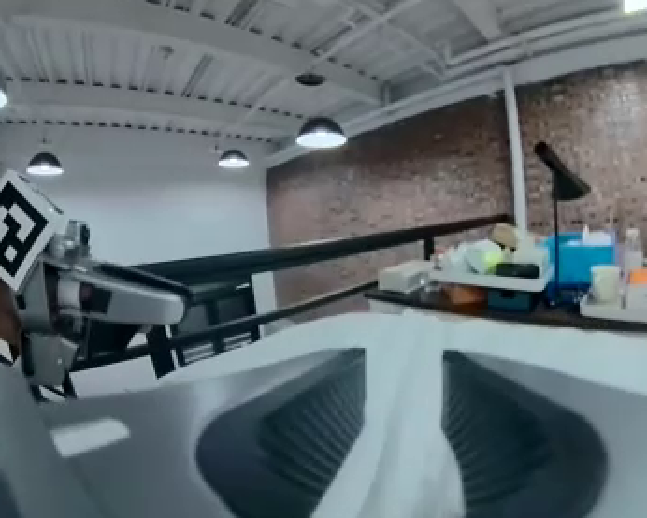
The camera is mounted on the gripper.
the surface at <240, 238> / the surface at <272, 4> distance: 16 ft
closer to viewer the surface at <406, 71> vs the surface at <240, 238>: The surface at <406, 71>
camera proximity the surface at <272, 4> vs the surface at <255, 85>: The surface at <272, 4>
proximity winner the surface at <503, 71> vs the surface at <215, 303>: The surface at <503, 71>
